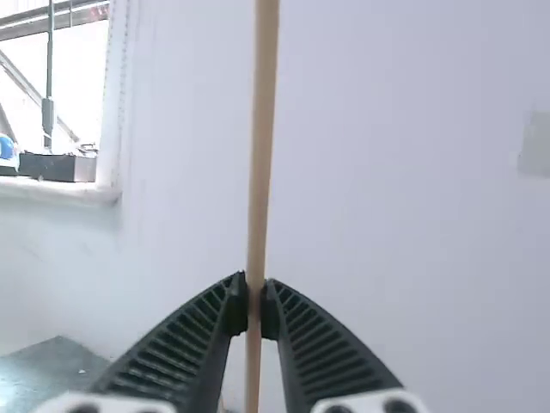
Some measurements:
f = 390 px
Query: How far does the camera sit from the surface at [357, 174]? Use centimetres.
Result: approx. 42.7 cm
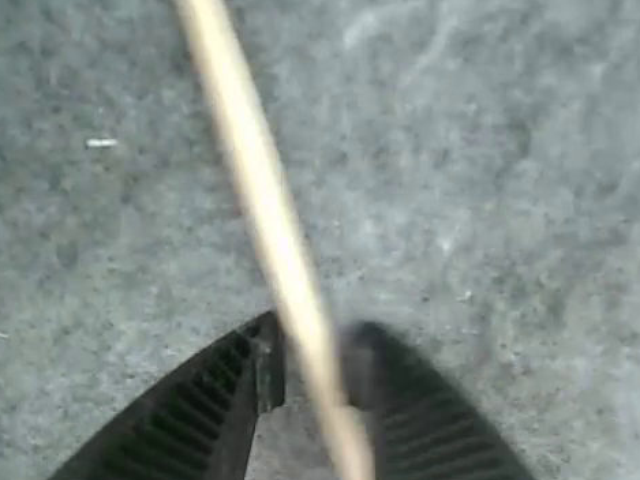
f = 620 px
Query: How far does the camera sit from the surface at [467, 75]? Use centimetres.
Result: approx. 11.2 cm
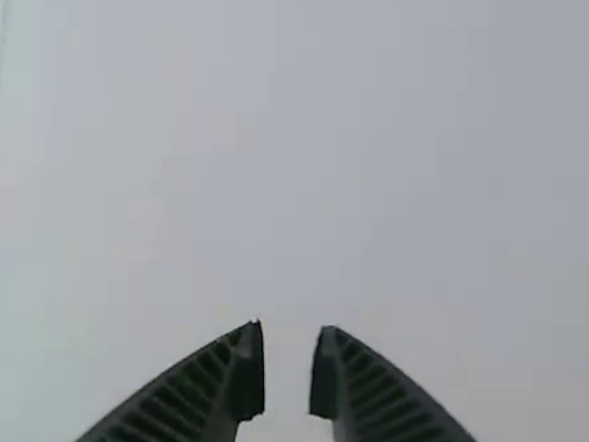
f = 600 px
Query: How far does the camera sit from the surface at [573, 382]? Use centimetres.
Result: approx. 30.9 cm
